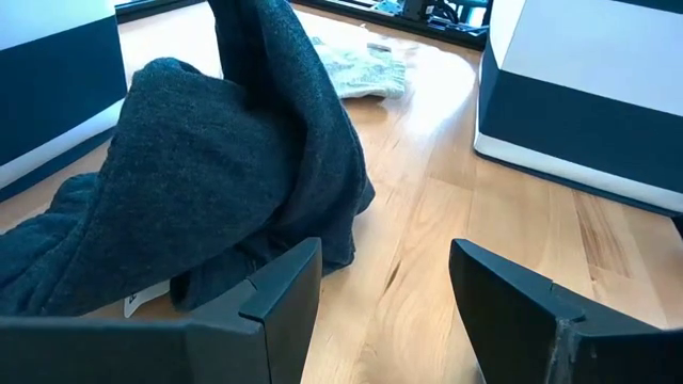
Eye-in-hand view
the spot at pixel (x=410, y=267) depth estimate: 238 mm
farther one between the spot at pixel (x=459, y=323) and the spot at pixel (x=504, y=333): the spot at pixel (x=459, y=323)
depth reading for the spot at pixel (x=329, y=314): 205 mm
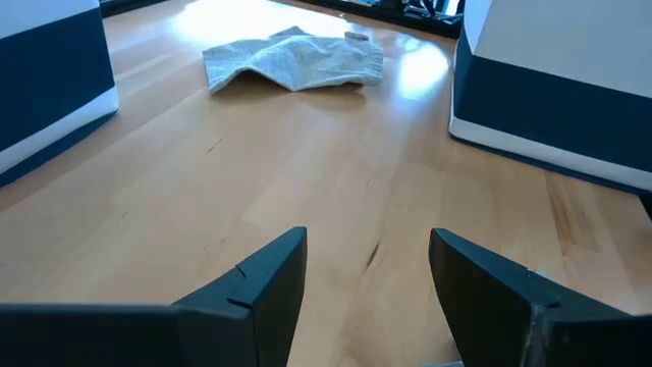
the spot at pixel (x=492, y=233) depth estimate: 258 mm
farther one between the spot at pixel (x=455, y=111) and the spot at pixel (x=265, y=259): the spot at pixel (x=455, y=111)
depth reading for the spot at pixel (x=34, y=18): 216 mm
